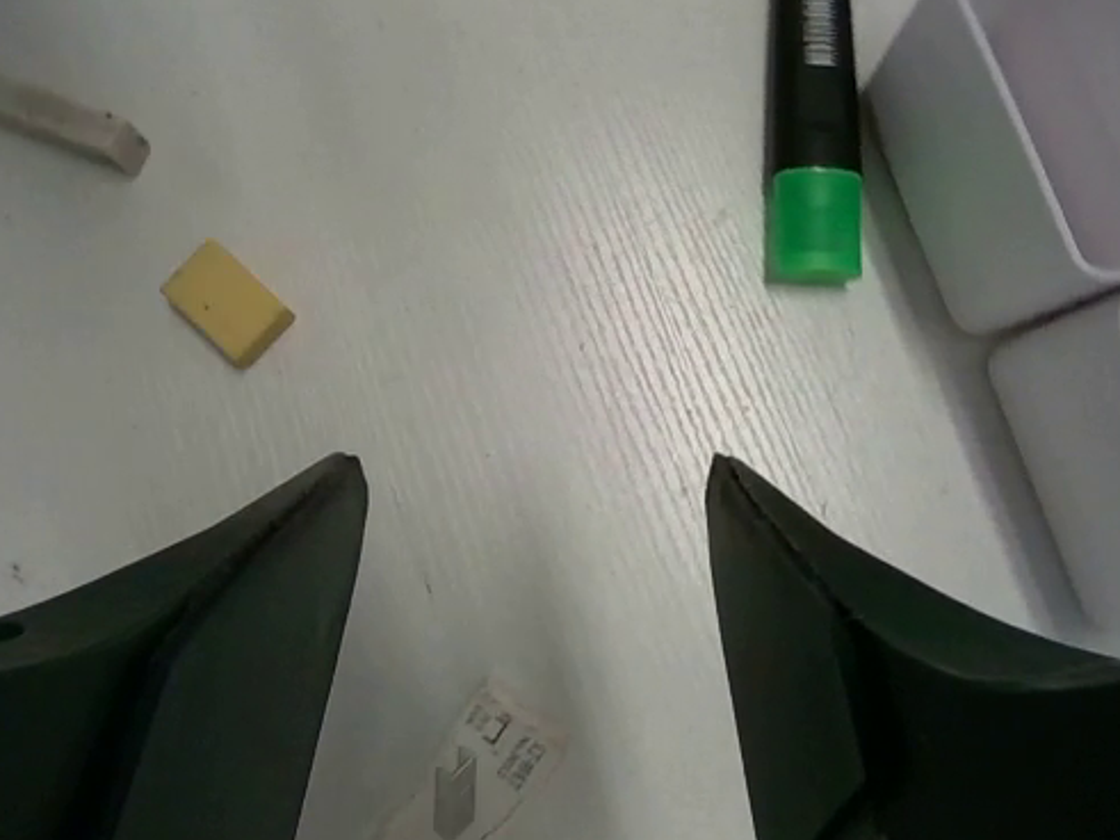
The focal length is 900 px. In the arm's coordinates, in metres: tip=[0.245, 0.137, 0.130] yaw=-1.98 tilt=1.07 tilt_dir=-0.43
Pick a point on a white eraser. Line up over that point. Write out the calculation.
White eraser: at (473, 797)
Where the gripper would land: (534, 506)
Error right in the picture: about -0.016 m
Error up in the picture: about -0.079 m
Picture right, in the arm's axes = (cos(yaw), sin(yaw)) = (cos(-1.98), sin(-1.98)) = (-0.398, -0.917)
Picture up, in the arm's axes = (-sin(yaw), cos(yaw)) = (0.917, -0.398)
Move = error right * picture right + error up * picture up = -0.016 * (-0.398, -0.917) + (-0.079) * (0.917, -0.398) = (-0.066, 0.046) m
New position = tip + move = (0.245, 0.137) + (-0.066, 0.046) = (0.179, 0.183) m
Distance to move = sqrt((-0.066)^2 + 0.046^2) = 0.080 m
Lined up before the move (within 0.02 m)? 0.080 >= 0.02, so no
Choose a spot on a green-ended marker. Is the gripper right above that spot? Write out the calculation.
Green-ended marker: at (808, 128)
Where the gripper would land: (534, 506)
Error right in the picture: about 0.082 m
Error up in the picture: about 0.113 m
Picture right, in the arm's axes = (cos(yaw), sin(yaw)) = (cos(-1.98), sin(-1.98)) = (-0.398, -0.917)
Picture up, in the arm's axes = (-sin(yaw), cos(yaw)) = (0.917, -0.398)
Move = error right * picture right + error up * picture up = 0.082 * (-0.398, -0.917) + 0.113 * (0.917, -0.398) = (0.071, -0.120) m
New position = tip + move = (0.245, 0.137) + (0.071, -0.120) = (0.316, 0.017) m
Distance to move = sqrt(0.071^2 + (-0.120)^2) = 0.139 m
Lined up (within 0.02 m)? 0.139 >= 0.02, so no
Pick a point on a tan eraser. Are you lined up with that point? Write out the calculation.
Tan eraser: at (229, 304)
Where the gripper would land: (534, 506)
Error right in the picture: about -0.090 m
Error up in the picture: about 0.058 m
Picture right, in the arm's axes = (cos(yaw), sin(yaw)) = (cos(-1.98), sin(-1.98)) = (-0.398, -0.917)
Picture up, in the arm's axes = (-sin(yaw), cos(yaw)) = (0.917, -0.398)
Move = error right * picture right + error up * picture up = -0.090 * (-0.398, -0.917) + 0.058 * (0.917, -0.398) = (0.089, 0.059) m
New position = tip + move = (0.245, 0.137) + (0.089, 0.059) = (0.334, 0.196) m
Distance to move = sqrt(0.089^2 + 0.059^2) = 0.107 m
Lined up (within 0.02 m)? 0.107 >= 0.02, so no
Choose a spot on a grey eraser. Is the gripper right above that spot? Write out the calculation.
Grey eraser: at (53, 117)
Where the gripper would land: (534, 506)
Error right in the picture: about -0.145 m
Error up in the picture: about 0.113 m
Picture right, in the arm's axes = (cos(yaw), sin(yaw)) = (cos(-1.98), sin(-1.98)) = (-0.398, -0.917)
Picture up, in the arm's axes = (-sin(yaw), cos(yaw)) = (0.917, -0.398)
Move = error right * picture right + error up * picture up = -0.145 * (-0.398, -0.917) + 0.113 * (0.917, -0.398) = (0.161, 0.088) m
New position = tip + move = (0.245, 0.137) + (0.161, 0.088) = (0.406, 0.225) m
Distance to move = sqrt(0.161^2 + 0.088^2) = 0.183 m
Lined up (within 0.02 m)? 0.183 >= 0.02, so no
